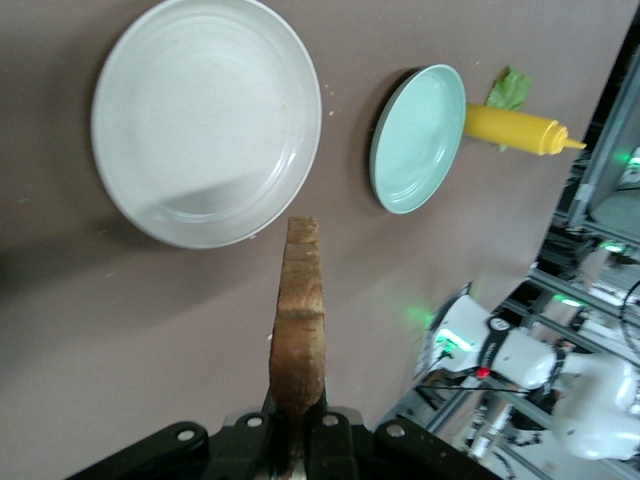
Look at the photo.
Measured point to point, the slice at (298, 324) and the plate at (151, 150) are 8.9 inches apart.
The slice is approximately 0.6 inches in width.
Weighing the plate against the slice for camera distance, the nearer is the slice.
